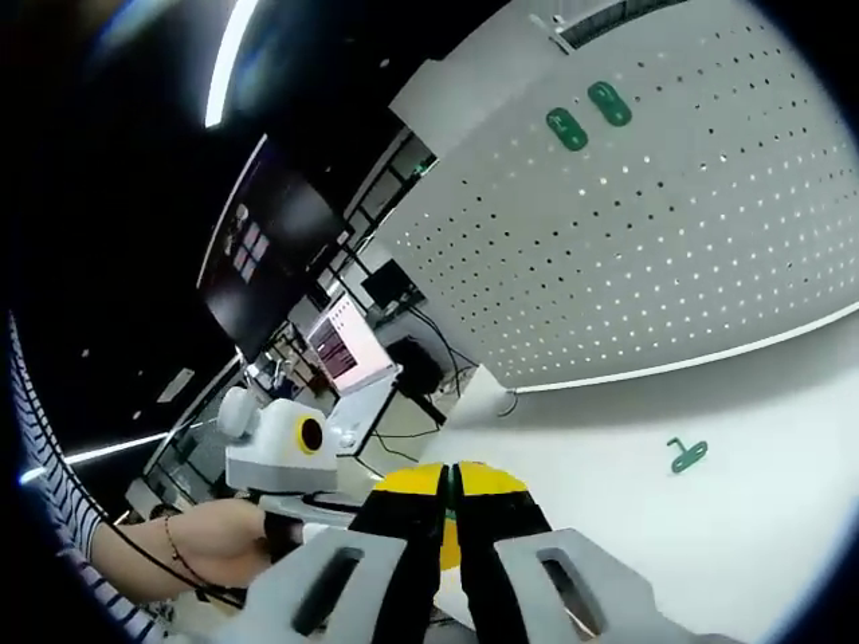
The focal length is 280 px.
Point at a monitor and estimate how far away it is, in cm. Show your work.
Location: (353, 358)
Edge pixels: (324, 313), (369, 382)
Size in pixels = √((369 − 324)² + (382 − 313)²) = 82 px
Physical size ≈ 23.4 cm
Depth = focal length × physical size ÷ size in pixels = 280 × 23.4 ÷ 82 = 79.9 cm
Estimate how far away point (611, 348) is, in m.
0.331
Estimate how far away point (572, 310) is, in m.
0.330
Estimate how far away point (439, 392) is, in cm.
261.9
